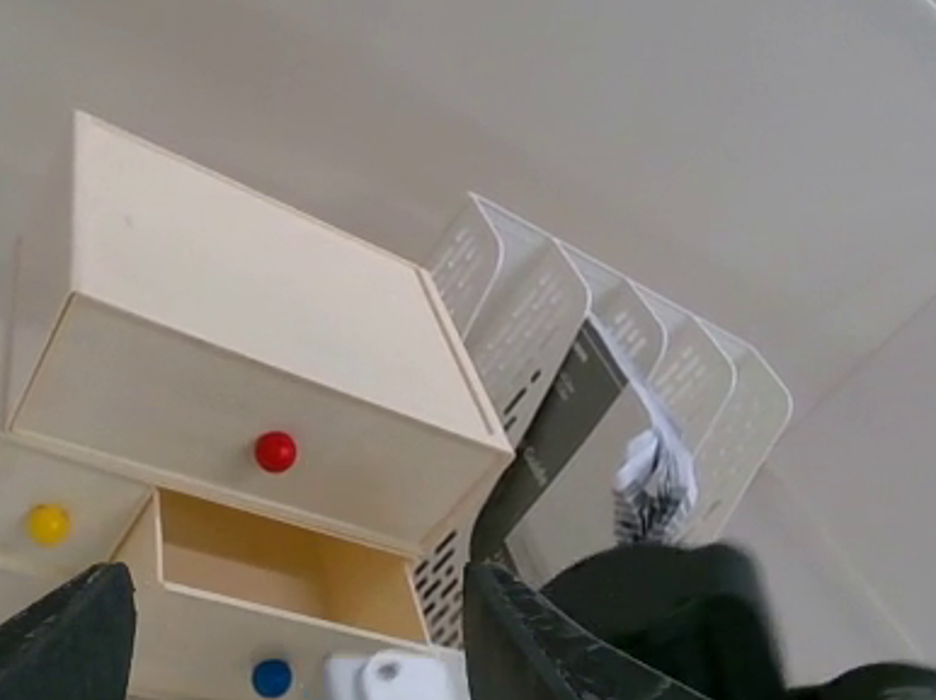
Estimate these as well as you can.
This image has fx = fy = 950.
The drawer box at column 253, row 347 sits 10.6 in from the gripper's fingertips.
